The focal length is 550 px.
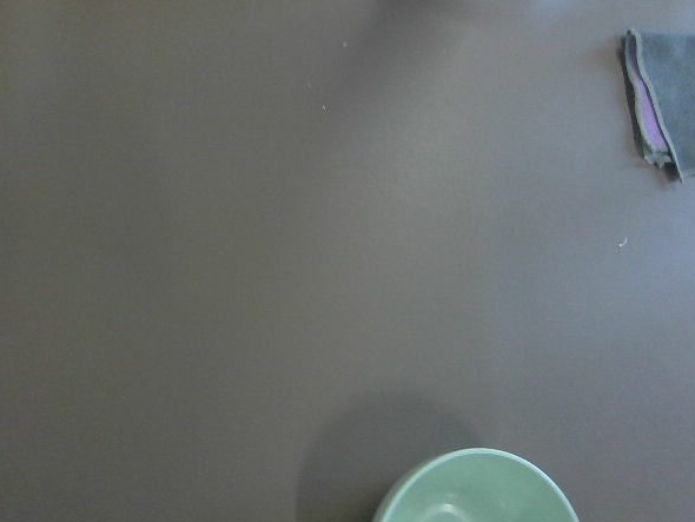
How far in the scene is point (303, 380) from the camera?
35.3 cm

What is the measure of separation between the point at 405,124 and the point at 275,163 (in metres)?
0.105

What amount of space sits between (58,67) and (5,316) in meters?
0.161

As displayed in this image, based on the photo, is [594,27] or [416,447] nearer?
[416,447]

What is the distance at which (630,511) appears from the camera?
0.397m

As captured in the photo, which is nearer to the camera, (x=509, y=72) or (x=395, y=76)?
(x=395, y=76)

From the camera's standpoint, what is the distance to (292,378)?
0.351 meters

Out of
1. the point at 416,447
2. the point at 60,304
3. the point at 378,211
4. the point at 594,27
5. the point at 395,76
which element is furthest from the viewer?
the point at 594,27

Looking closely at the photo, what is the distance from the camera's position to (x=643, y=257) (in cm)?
44.4

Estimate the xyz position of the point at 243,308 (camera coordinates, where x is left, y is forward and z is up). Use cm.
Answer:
(6.7, 35.2, -3.0)

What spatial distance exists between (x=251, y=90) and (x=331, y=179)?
0.275 ft

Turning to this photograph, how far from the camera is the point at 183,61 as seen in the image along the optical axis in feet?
1.223

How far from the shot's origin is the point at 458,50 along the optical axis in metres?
0.435

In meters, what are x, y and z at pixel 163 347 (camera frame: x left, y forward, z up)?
(0.113, 0.334, -0.053)

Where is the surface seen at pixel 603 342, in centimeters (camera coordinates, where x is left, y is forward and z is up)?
(-19.4, 41.8, -6.2)

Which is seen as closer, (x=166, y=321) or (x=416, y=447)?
(x=166, y=321)

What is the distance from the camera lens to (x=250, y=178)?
1.212 ft

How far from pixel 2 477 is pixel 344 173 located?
0.276 meters

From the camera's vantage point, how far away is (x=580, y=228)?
1.421ft

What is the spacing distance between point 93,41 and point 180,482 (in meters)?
0.287

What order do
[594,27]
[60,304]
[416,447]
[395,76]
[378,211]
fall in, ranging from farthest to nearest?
[594,27]
[395,76]
[378,211]
[416,447]
[60,304]

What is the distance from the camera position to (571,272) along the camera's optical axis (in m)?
0.423

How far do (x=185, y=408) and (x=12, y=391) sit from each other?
96 mm
